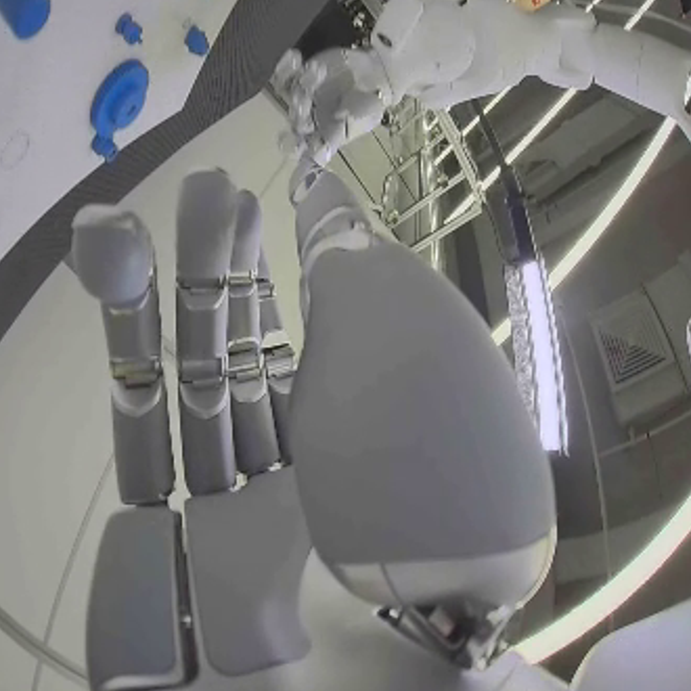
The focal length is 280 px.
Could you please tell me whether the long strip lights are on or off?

They are on.

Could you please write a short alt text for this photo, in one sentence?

A grey robotic hand seen close up from a wrist camera, with a pale surface, a second robotic arm and ceiling lights in the background.

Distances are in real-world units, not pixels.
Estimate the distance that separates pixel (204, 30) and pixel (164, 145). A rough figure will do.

Roughly 203 millimeters.

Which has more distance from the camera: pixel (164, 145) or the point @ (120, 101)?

Pixel (164, 145).

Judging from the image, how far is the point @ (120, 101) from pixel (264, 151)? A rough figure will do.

Roughly 1045 millimeters.

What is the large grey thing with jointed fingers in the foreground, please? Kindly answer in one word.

Hand

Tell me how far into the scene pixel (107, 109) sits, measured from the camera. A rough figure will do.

Roughly 142 millimeters.

